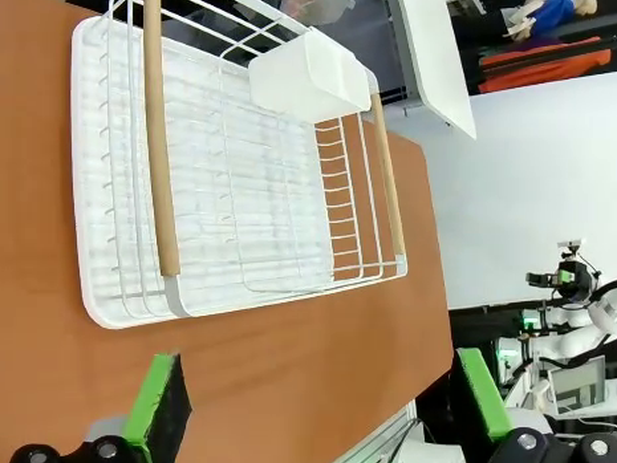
### Find the depth of pixel column 191, row 77. Report lengths in inches.
about 22.1 inches

### Which one is closer to the lens, pixel column 63, row 357 or pixel column 133, row 256, in this image?
pixel column 63, row 357

### Work out how far pixel column 333, row 151 is from the camera's viewpoint. Report lengths in inches.
about 33.0 inches

